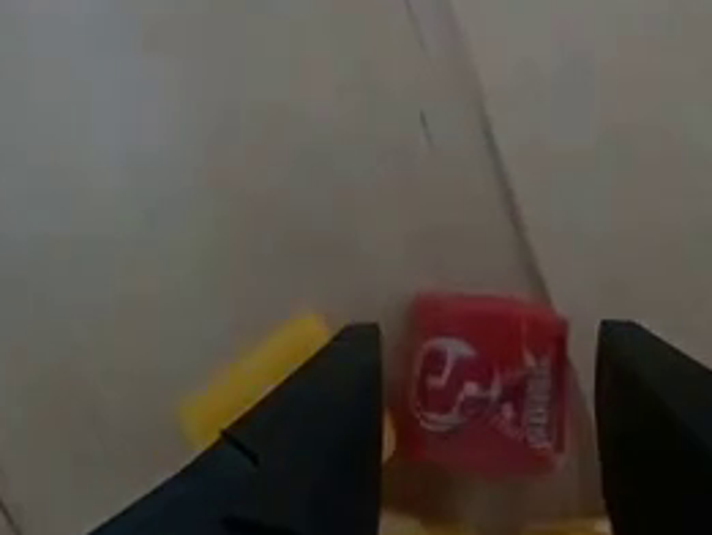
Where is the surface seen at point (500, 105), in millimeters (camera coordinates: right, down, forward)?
(20, -22, 118)

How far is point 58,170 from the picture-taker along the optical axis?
0.379 ft

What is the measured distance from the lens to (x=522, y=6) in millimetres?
117

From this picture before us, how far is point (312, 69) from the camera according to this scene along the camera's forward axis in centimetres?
11.6

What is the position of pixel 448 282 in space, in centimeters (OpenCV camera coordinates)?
(1.3, 0.2, 11.9)

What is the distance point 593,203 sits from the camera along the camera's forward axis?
12.0 centimetres

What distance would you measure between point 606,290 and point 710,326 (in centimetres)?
1.6

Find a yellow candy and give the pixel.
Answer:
(260, 380)

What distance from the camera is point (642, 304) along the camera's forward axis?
0.121m

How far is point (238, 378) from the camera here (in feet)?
0.384

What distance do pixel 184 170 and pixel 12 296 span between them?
2.7 cm

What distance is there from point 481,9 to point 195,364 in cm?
6.1

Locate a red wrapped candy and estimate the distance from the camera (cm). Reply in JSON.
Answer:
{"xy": [484, 388], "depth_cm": 11.3}

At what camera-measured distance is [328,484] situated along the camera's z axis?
0.070 meters

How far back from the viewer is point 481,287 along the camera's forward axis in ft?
0.393

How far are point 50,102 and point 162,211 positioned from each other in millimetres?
20
